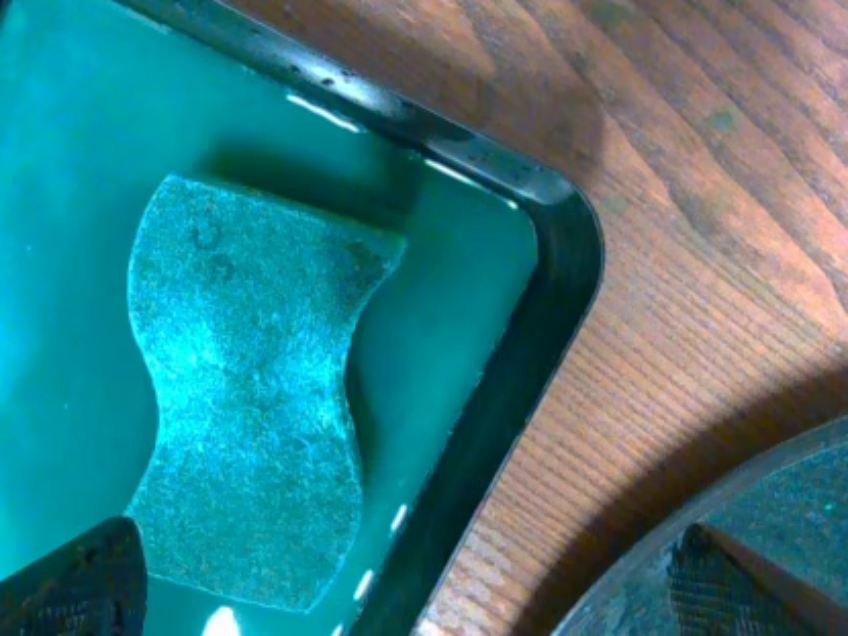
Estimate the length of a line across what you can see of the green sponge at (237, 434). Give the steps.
Real size ~ 11.3 cm
Edge pixels: (212, 591), (275, 199)
Size in the image = sqrt((275 - 212)**2 + (591 - 199)**2) = 397 px
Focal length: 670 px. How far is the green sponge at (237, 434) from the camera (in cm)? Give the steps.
Depth = focal length * real size / size in the image = 670 * 11.3 / 397 = 19.1 cm
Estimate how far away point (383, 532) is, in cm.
21.8
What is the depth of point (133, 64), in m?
0.190
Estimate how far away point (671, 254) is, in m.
0.212
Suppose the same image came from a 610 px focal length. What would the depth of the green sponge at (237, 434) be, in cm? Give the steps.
Depth = focal length * real size / size in the image = 610 * 11.3 / 397 = 17.4 cm
